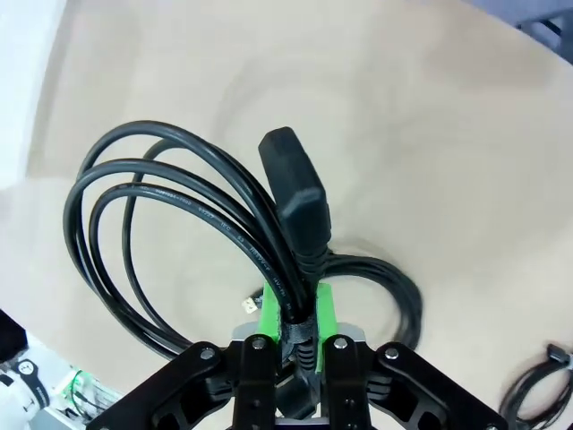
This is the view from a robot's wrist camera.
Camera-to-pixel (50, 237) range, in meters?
0.341
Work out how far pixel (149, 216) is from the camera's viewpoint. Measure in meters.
0.307
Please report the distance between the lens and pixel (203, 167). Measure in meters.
0.286
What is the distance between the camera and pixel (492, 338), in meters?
0.282
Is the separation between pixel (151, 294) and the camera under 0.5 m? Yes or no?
yes
